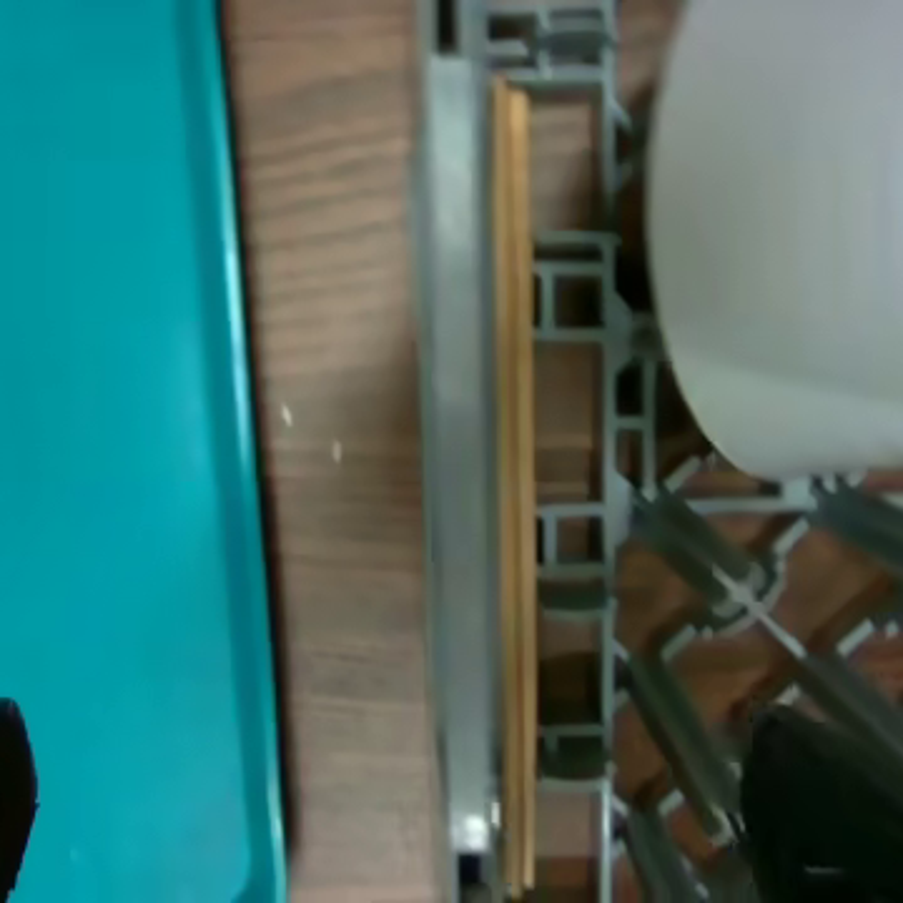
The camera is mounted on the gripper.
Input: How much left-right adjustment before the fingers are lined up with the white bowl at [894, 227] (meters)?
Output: Right: 0.077 meters
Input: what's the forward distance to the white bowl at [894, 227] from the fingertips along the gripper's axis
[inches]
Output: 2.1 inches
